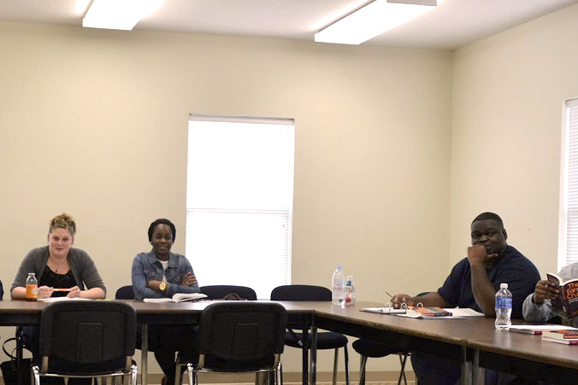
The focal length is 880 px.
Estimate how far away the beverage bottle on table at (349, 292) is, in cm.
559.4
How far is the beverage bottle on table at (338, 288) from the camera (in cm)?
614.8
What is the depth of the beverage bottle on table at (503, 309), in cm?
379.7
